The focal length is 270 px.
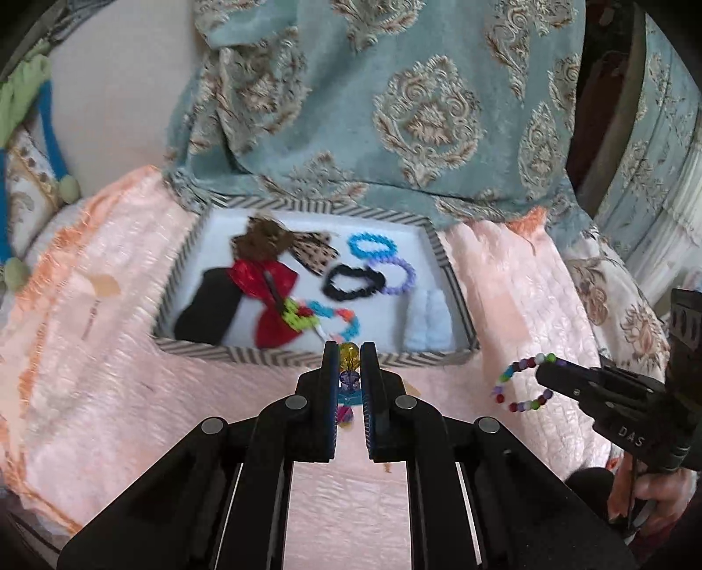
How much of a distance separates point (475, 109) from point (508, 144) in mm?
94

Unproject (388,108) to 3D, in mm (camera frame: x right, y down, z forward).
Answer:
(69, -301, 381)

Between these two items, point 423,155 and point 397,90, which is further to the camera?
point 423,155

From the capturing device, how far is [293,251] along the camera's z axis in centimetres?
33.8

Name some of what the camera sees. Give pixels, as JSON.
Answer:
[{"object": "mixed-colour beaded bracelet", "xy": [524, 382]}]

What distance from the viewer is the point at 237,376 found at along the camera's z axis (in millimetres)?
228

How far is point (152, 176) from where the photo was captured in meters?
0.371

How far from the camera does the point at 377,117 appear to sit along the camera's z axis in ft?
1.271

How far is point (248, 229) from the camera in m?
0.321

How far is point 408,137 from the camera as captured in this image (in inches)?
16.16

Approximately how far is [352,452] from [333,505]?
0.052 meters

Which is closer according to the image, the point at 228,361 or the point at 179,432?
the point at 179,432

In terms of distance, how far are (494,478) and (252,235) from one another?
0.303 metres

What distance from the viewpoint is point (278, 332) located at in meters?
0.253

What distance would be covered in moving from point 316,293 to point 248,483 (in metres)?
0.262

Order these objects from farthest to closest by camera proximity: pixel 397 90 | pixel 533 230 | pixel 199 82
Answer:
pixel 533 230 → pixel 397 90 → pixel 199 82

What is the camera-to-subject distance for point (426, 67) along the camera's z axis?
13.65 inches

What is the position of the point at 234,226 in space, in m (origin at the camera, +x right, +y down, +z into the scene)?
(-0.160, -0.086, 0.351)
